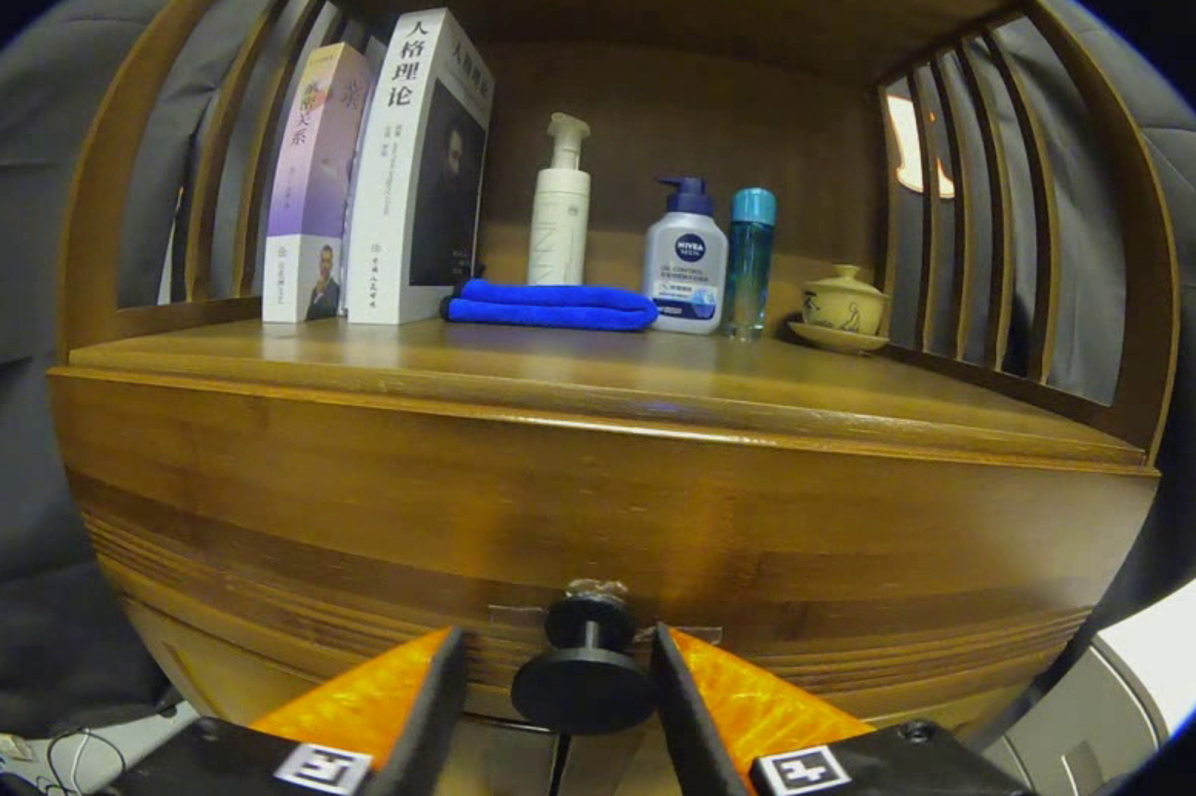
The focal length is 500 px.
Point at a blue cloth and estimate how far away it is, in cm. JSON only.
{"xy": [543, 306], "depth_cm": 31.2}
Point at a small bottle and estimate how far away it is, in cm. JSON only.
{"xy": [687, 245], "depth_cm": 34.1}
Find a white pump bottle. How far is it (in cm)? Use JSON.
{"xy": [557, 242], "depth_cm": 35.5}
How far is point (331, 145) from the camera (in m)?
0.25
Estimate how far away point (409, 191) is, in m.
0.26
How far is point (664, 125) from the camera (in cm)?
40.4
